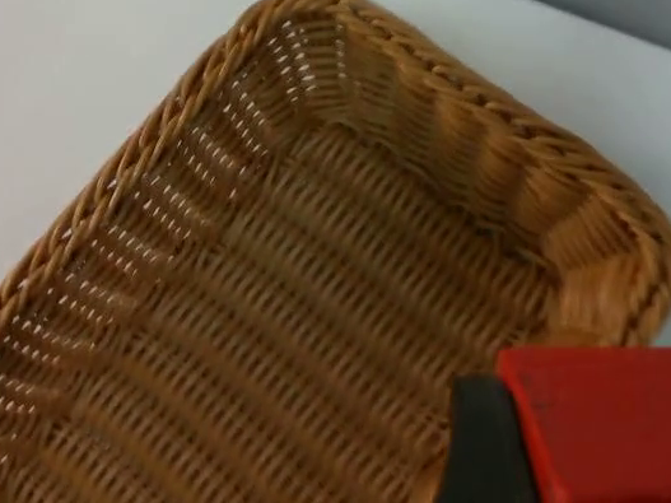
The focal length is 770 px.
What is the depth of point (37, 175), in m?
0.370
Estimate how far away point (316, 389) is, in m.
0.321
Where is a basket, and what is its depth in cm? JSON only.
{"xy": [338, 219], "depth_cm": 33.9}
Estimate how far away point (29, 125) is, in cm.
37.8
